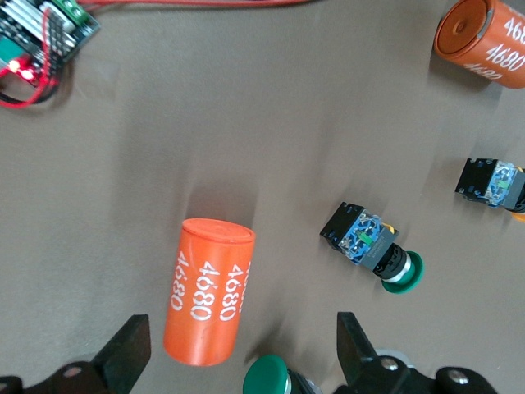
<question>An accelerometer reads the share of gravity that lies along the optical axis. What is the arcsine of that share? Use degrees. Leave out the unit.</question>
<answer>70</answer>
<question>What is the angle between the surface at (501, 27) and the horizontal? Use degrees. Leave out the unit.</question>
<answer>6</answer>
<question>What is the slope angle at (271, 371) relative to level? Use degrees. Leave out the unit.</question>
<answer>78</answer>
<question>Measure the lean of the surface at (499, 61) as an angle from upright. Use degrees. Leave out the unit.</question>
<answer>36</answer>
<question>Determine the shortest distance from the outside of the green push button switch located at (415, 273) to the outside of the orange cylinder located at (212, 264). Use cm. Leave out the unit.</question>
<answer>12.4</answer>
